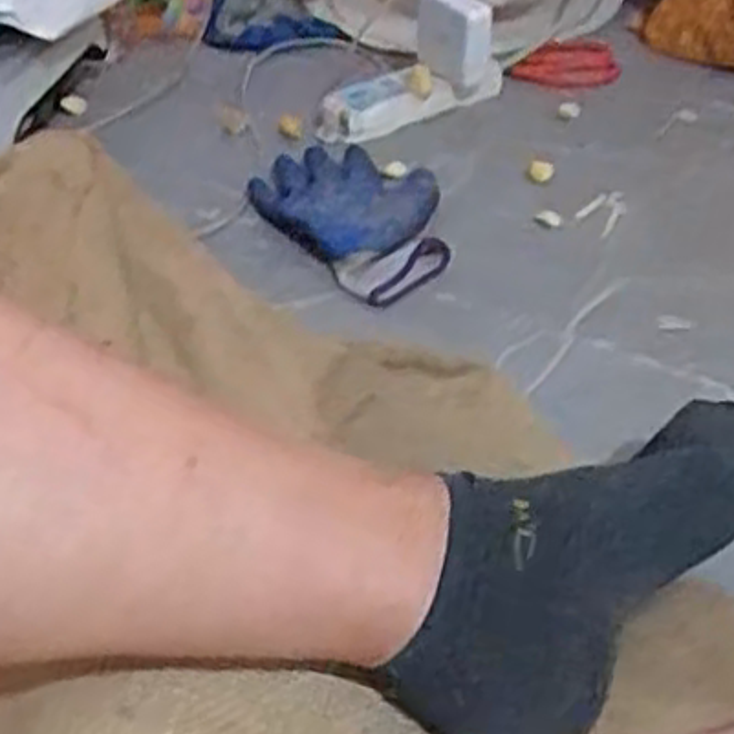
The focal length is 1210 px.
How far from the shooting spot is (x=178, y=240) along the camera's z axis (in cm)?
73.4

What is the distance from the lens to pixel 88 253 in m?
0.725

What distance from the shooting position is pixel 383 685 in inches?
21.29

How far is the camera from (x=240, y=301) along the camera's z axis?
27.83 inches

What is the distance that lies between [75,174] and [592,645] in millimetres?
437

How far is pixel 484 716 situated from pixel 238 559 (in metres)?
0.148

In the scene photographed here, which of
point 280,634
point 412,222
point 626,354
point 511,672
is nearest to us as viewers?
point 280,634

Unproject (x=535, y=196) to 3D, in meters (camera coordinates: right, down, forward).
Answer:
(0.142, -0.144, 1.024)

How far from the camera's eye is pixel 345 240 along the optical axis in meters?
0.935

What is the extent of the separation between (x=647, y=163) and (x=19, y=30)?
55.1cm

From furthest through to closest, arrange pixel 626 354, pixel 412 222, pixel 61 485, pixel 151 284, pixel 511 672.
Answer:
pixel 412 222
pixel 626 354
pixel 151 284
pixel 511 672
pixel 61 485

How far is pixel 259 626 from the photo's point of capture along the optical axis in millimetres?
470

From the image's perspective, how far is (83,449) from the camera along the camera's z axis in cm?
42.3

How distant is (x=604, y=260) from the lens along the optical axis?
0.930 m

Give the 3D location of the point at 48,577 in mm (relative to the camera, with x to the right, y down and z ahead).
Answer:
(-111, 73, 418)

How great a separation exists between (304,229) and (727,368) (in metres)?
0.356

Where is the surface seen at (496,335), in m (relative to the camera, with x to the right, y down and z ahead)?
(0.092, -0.022, 0.863)

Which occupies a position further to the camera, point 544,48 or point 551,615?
point 544,48

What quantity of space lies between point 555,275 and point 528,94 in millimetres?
375

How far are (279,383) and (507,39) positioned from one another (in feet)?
2.678

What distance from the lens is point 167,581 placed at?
17.43 inches

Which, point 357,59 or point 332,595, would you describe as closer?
point 332,595

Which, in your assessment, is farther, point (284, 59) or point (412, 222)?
point (284, 59)
